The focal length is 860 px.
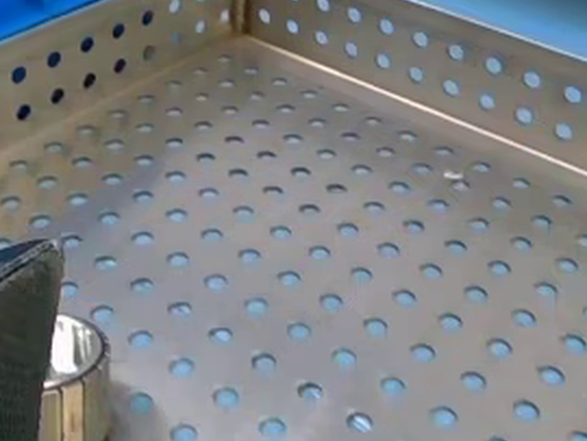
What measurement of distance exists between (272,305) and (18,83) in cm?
11.4

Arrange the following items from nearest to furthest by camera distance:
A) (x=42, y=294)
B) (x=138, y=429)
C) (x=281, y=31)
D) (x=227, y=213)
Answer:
(x=42, y=294), (x=138, y=429), (x=227, y=213), (x=281, y=31)

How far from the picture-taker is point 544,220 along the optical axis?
278 millimetres

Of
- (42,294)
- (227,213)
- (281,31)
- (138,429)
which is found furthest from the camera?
(281,31)

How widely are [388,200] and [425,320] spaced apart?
0.053 m

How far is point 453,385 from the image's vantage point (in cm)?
22.1

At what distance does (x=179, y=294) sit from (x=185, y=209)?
3.7 cm

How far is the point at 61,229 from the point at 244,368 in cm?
7.5

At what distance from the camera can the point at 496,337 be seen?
0.770 feet

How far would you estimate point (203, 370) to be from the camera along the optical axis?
0.713ft

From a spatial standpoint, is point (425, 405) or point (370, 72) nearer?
point (425, 405)

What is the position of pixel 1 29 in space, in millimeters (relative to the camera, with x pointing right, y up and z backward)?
(-94, 61, -270)

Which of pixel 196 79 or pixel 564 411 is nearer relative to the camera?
pixel 564 411

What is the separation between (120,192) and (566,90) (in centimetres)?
15.2

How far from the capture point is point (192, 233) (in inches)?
10.11

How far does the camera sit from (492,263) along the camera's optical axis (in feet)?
0.851

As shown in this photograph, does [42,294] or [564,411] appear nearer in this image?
[42,294]

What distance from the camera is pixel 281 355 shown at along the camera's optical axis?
22.4 cm

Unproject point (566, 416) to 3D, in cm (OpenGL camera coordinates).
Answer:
(6.7, -4.8, -21.6)

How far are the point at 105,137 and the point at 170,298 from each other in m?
0.082

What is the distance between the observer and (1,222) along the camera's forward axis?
255 millimetres

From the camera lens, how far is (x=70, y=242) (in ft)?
0.826

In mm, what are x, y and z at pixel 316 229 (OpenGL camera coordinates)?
(6, -3, -264)
